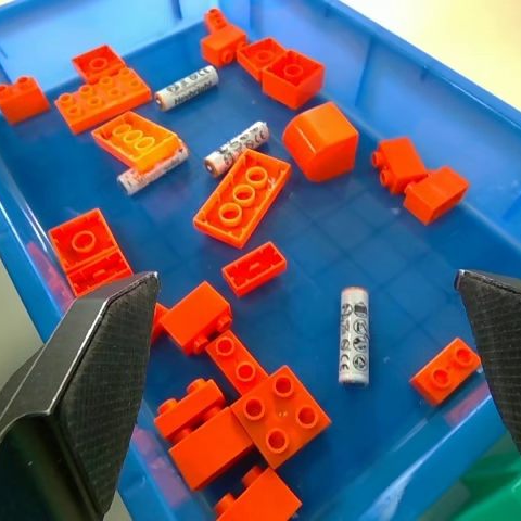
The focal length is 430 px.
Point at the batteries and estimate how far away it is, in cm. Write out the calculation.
Position in the image: (356, 334)
Endpoints: (353, 287), (353, 383)
Apparent size = 383 - 287 = 96 px
Physical size ≈ 4.5 cm
Depth = focal length × physical size / apparent size = 430 × 4.5 / 96 = 20.2 cm
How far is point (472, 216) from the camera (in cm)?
23.2
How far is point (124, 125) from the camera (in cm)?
26.3
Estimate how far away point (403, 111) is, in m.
0.244
